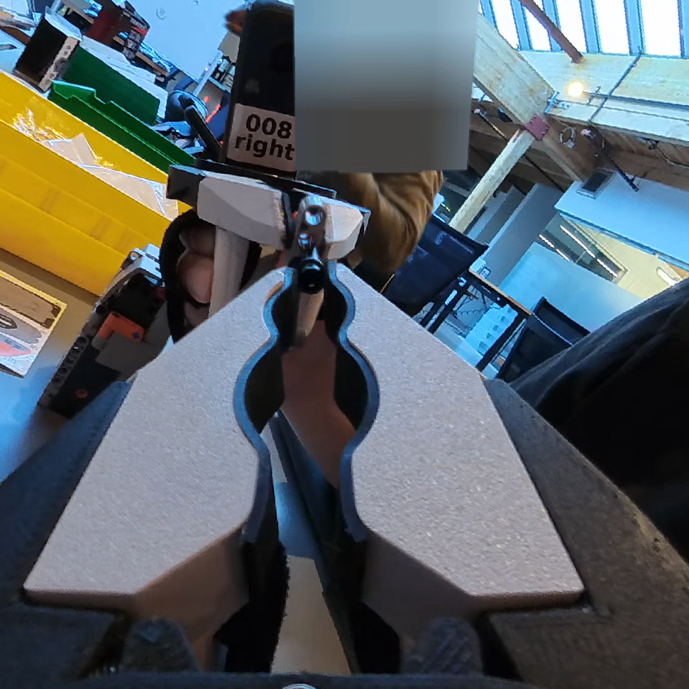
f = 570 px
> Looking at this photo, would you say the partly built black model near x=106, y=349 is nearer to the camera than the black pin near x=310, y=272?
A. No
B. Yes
A
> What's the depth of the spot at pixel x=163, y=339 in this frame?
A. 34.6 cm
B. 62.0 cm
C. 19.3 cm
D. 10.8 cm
A
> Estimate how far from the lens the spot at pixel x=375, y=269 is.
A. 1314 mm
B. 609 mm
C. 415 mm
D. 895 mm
A
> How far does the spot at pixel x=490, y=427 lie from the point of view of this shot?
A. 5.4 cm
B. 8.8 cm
B
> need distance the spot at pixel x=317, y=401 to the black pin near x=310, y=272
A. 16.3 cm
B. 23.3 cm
B
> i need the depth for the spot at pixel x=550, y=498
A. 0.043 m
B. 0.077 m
B
